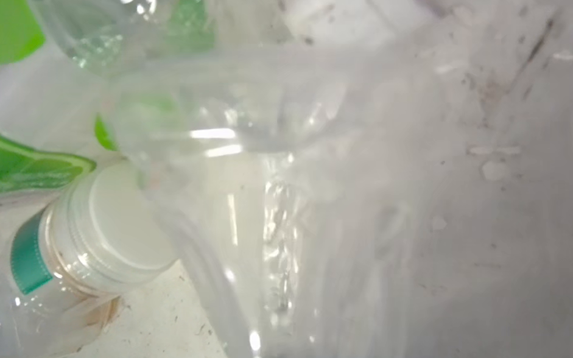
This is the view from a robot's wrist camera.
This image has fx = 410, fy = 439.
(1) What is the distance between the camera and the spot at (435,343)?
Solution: 10.7cm
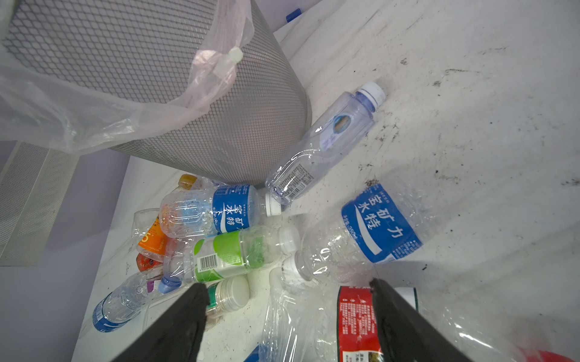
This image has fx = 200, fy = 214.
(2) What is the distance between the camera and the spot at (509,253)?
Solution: 17.5cm
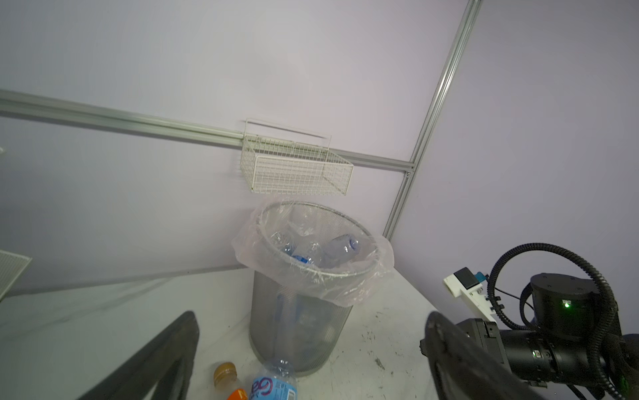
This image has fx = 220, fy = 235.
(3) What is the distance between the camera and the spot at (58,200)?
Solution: 48.6cm
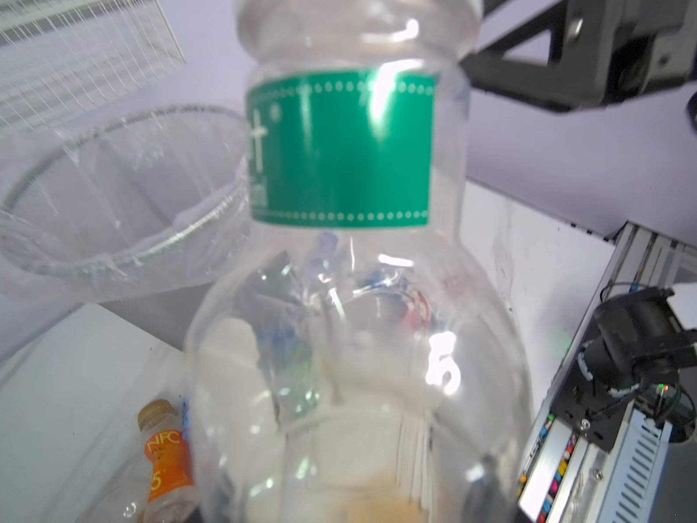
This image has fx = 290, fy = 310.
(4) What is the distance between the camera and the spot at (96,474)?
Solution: 41.8cm
